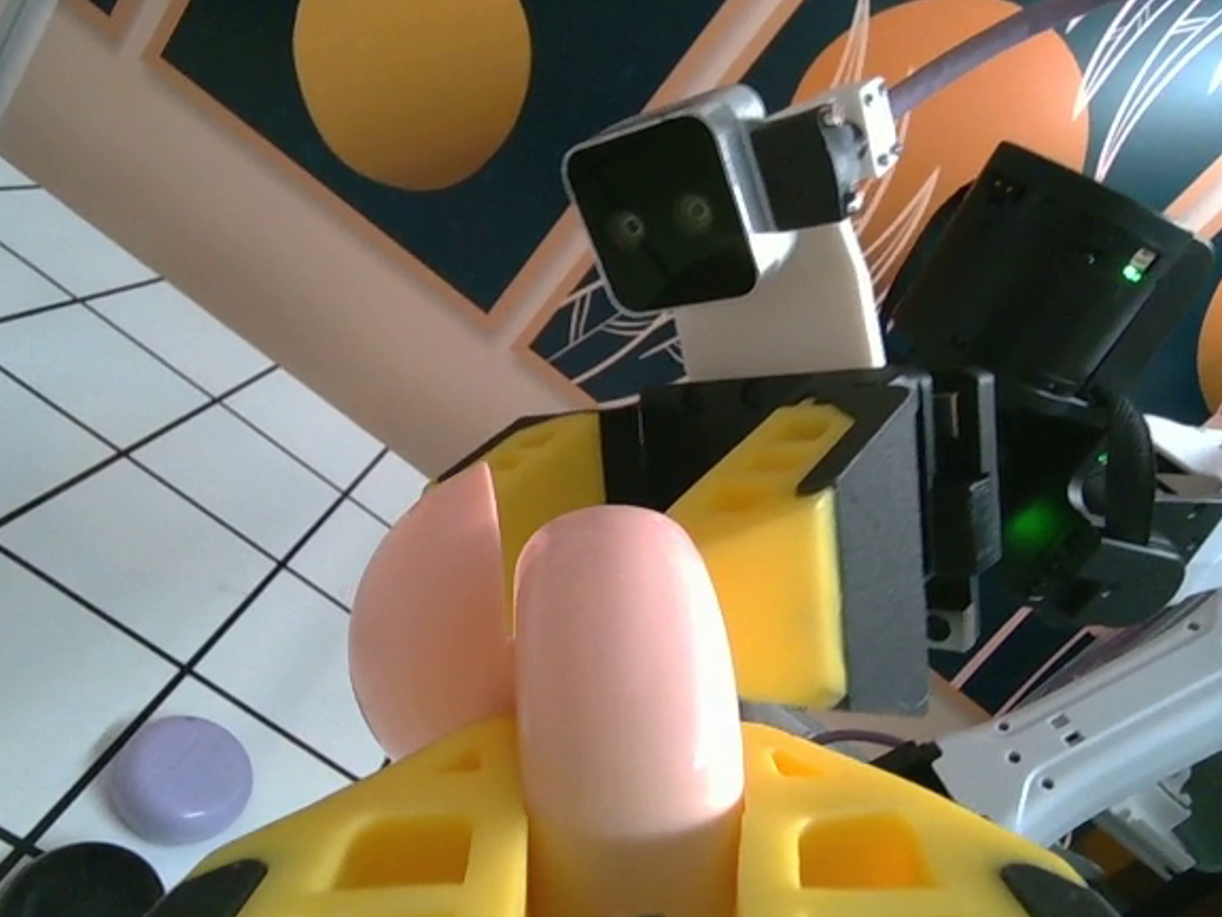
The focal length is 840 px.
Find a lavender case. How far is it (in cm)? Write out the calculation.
Position in the image: (179, 780)
Edges: (133, 734), (228, 829)
Size in the image = √((228 − 133)² + (829 − 734)²) = 134 px
Actual size ≈ 5.0 cm
Depth = focal length × actual size / size in the image = 840 × 5.0 / 134 = 31.3 cm
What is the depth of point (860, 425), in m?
0.142
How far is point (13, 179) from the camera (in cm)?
57.0
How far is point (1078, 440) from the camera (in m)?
0.255
